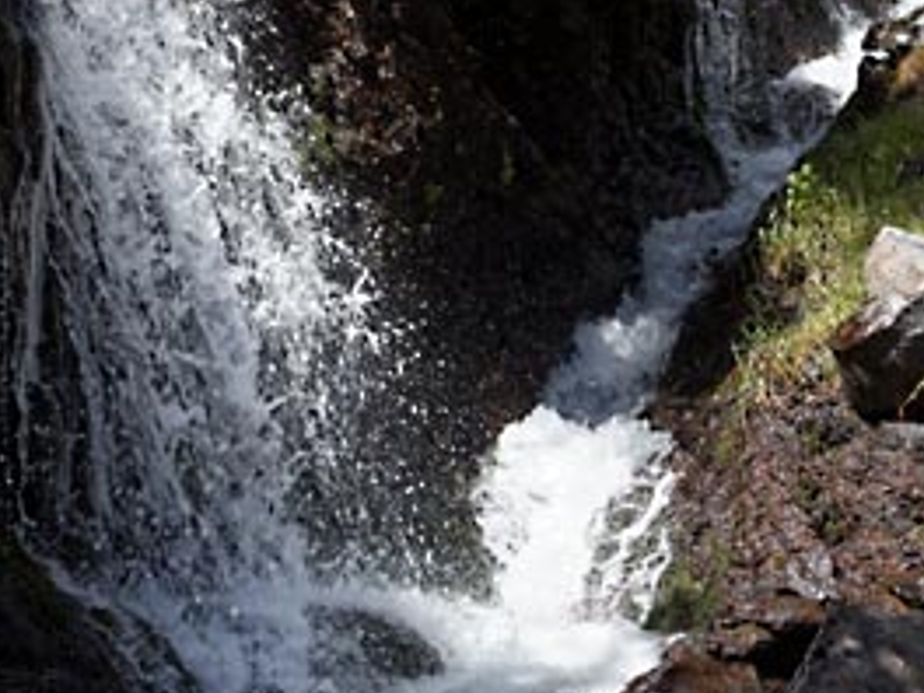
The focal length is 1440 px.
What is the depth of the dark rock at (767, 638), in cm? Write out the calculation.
Endpoints: (804, 599), (760, 681)
Actual size: about 28.1 cm
Size in pixels = sqrt((804 - 760)^2 + (681 - 599)^2) = 93 px
Distance from the camera = focal length * actual size / size in pixels = 1440 * 28.1 / 93 = 435.1 cm
